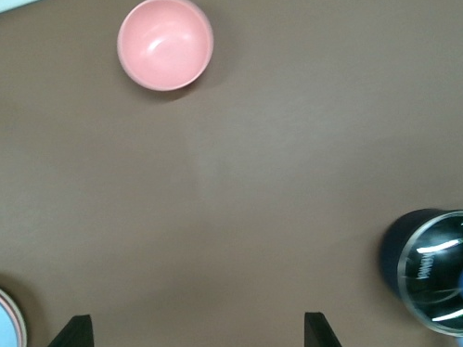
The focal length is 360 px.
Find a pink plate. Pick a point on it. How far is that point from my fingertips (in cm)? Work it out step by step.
Where the fingertips would meet: at (199, 320), depth ≈ 16.4 cm
Pink plate: at (166, 34), depth ≈ 56.2 cm
Forward = object depth - fingertip depth = 56.2 - 16.4 = 39.8 cm
Right of the fingertips ≈ -7.8 cm
Down from the fingertips ≈ -30.3 cm
Straight-line distance = √(forward² + right² + down²) = √(39.8² + (-7.8)² + (-30.3)²) = 50.6 cm
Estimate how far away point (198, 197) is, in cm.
57.8
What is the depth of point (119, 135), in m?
0.578
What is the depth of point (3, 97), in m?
0.580
